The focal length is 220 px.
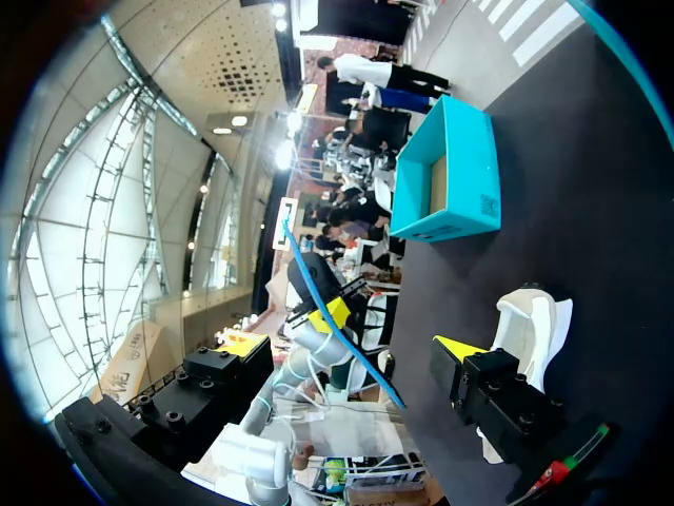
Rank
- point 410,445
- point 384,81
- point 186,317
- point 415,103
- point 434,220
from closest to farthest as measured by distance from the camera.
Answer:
point 434,220 → point 410,445 → point 384,81 → point 415,103 → point 186,317

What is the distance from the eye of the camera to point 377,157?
14.115 feet

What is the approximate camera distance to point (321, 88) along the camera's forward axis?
4727mm

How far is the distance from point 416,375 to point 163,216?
19.512 ft

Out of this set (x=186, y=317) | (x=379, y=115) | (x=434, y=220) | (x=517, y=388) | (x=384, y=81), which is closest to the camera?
(x=517, y=388)

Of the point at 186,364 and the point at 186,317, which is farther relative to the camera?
the point at 186,317

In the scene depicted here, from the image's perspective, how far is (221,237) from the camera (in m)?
6.09

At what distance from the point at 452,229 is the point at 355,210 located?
153.2 centimetres

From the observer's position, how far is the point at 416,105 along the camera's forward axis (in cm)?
248.1

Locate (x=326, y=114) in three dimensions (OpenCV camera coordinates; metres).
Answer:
(-0.669, -3.886, 5.017)

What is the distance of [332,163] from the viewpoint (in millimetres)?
4847

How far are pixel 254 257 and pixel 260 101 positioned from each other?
5017 mm

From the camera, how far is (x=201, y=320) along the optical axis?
16.979ft

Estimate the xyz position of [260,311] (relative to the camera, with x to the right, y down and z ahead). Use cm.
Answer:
(-311.5, 177.6, 698.6)

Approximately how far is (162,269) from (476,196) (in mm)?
6160

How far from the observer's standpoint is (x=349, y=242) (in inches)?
120.47

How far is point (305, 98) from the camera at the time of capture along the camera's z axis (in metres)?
4.88

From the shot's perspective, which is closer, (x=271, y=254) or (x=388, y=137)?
(x=388, y=137)

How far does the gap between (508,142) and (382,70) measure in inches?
87.19

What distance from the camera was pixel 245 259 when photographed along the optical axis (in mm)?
6912

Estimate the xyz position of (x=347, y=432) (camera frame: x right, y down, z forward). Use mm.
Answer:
(-23, 794, 790)

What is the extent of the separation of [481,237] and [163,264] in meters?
6.14

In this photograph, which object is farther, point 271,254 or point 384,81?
point 271,254
